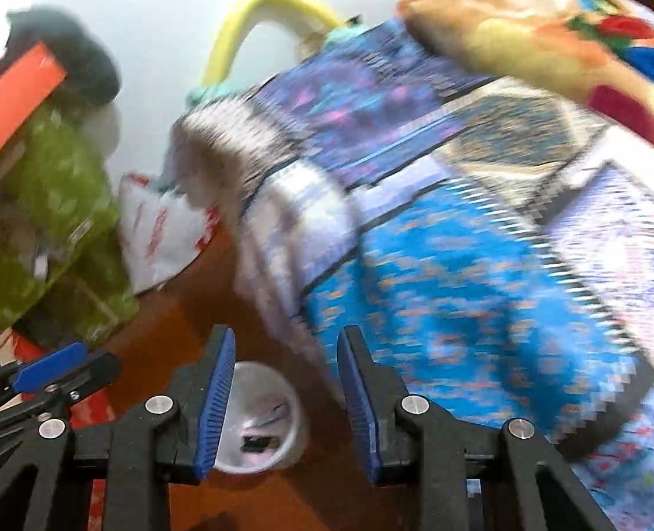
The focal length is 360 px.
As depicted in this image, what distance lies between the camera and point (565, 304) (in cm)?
23.8

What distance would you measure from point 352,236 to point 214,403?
0.259m

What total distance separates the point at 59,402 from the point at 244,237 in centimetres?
28.0

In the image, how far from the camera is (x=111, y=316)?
2.742ft

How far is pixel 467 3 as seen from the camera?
0.507 metres

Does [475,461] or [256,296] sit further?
[256,296]

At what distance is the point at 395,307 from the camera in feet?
0.965

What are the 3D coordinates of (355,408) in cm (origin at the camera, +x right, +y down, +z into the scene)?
(0.8, 3.8, 9.1)

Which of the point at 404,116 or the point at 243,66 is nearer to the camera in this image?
the point at 404,116

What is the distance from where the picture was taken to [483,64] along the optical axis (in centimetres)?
48.7

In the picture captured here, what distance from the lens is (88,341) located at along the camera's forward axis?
0.831 meters

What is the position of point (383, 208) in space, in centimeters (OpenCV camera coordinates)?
(5.3, -5.2, 32.8)

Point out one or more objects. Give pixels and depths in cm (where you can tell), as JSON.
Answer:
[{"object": "white trash bin", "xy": [260, 422], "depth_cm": 65.3}, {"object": "white bag", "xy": [157, 229], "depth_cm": 86.0}, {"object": "bright quilt", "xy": [612, 55]}]

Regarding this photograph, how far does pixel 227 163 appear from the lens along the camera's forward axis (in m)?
0.395

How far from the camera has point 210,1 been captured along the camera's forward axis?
823 mm

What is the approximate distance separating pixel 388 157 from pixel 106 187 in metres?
0.593

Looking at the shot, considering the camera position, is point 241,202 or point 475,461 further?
point 241,202

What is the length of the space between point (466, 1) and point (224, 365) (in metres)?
0.734
